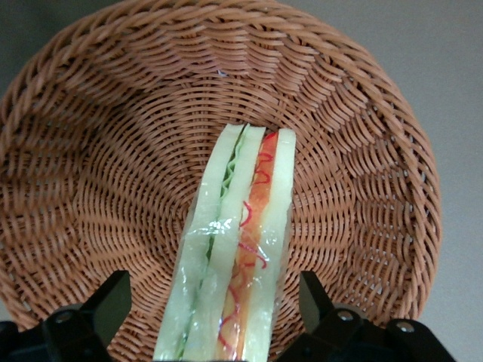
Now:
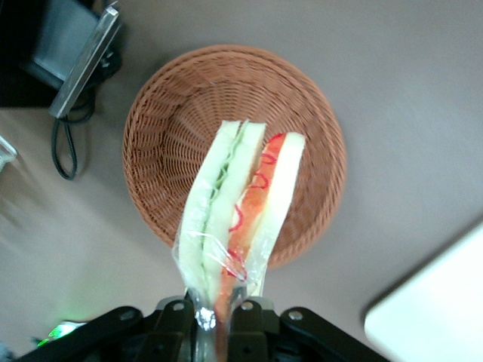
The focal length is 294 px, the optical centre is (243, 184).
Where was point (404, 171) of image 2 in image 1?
[469, 307]
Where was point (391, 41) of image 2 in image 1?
out of view
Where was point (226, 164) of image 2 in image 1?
moved
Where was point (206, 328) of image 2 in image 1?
out of view
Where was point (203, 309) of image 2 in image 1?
out of view
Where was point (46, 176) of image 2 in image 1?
out of view
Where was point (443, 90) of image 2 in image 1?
out of view
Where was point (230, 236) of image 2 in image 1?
moved
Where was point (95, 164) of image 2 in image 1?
out of view
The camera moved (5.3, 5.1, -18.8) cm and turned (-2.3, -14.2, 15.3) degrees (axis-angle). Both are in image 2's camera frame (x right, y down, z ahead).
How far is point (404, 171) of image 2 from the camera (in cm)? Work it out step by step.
Same point in image 1: (469, 307)
Lens distortion: small
Corrected for the turn = (469, 307) rotated by (2.3, 14.2, -15.3) degrees = (644, 235)
Shift in x = 644 - 404 = 240 px
Pixels from centre = 644 - 243 = 401 px
Depth = (focal length × move right - pixels from centre × move ahead) / shift = (294 × 5.3 - 401 × (-18.8)) / 240 = (1558.2 - (-7538.8)) / 240 = 9097 / 240 = 37.9 cm
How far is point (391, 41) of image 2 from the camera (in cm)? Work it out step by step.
Same point in image 1: out of view, so can't triangulate
Depth by eye ≈ 34.4 cm
